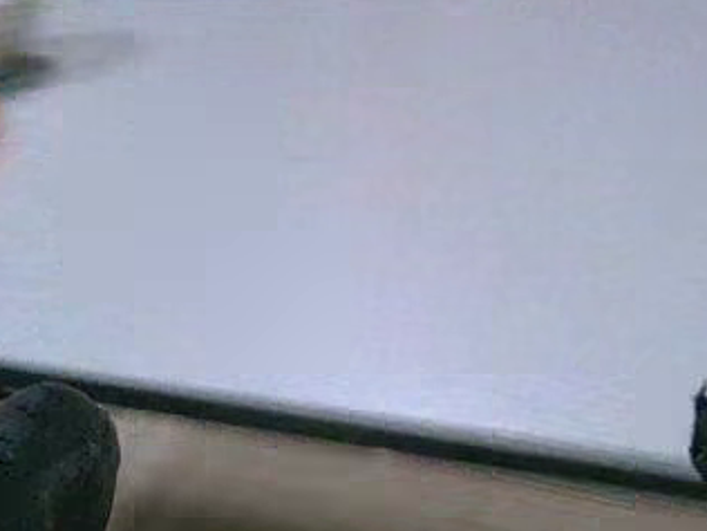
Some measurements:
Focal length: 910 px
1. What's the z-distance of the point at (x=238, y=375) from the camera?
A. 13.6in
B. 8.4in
A
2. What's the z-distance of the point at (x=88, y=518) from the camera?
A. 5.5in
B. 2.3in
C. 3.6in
C
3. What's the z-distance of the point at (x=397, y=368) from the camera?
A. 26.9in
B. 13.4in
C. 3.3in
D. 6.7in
B
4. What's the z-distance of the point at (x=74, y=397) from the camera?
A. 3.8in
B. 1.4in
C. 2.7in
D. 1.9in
A
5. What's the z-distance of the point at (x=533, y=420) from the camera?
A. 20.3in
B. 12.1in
B
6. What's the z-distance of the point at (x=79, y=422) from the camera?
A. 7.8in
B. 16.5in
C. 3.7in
C
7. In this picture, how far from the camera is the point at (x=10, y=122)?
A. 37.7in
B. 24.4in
B
